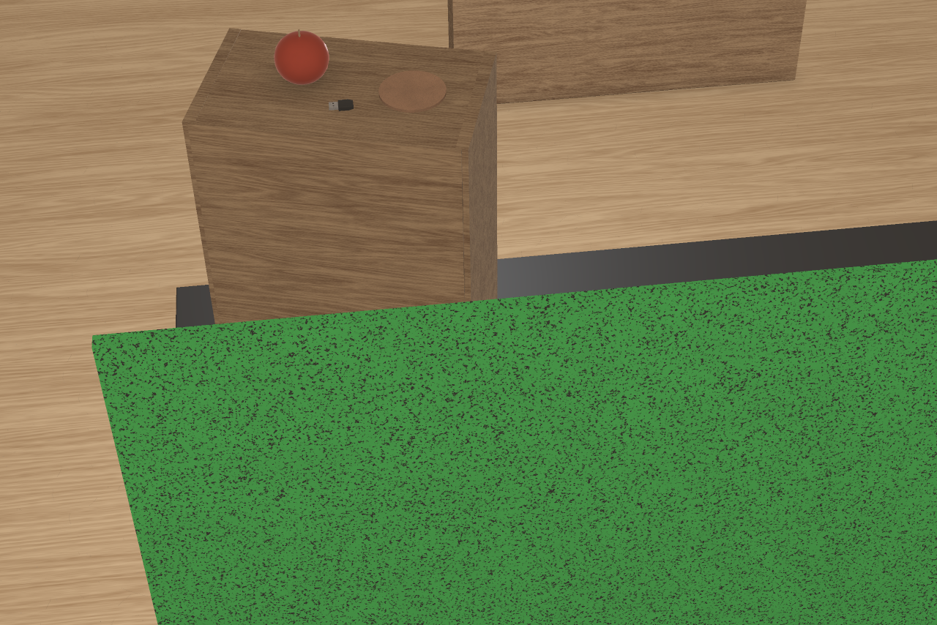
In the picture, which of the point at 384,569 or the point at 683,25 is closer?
the point at 384,569

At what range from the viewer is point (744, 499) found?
2.227m

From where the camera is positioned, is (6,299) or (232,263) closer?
(232,263)

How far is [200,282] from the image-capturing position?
12.373 feet

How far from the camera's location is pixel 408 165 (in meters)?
2.081

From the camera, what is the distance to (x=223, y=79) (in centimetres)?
217.0

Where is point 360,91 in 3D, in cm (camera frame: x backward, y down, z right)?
(-214.6, -28.8, -14.1)

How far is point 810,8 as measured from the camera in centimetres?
456.9

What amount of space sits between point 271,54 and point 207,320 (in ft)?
2.259

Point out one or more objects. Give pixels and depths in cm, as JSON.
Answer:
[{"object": "plug", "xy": [341, 105], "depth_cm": 211.3}]

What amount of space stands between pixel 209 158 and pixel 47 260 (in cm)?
182.3

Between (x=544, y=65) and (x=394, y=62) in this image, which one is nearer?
(x=394, y=62)

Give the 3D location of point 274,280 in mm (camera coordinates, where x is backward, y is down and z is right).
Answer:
(-2261, -44, -267)

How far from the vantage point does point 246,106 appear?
2.125 meters

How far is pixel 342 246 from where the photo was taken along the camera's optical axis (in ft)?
7.206

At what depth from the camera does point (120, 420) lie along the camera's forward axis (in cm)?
198.4

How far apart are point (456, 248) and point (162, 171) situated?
2.067m

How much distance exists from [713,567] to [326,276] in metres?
0.683
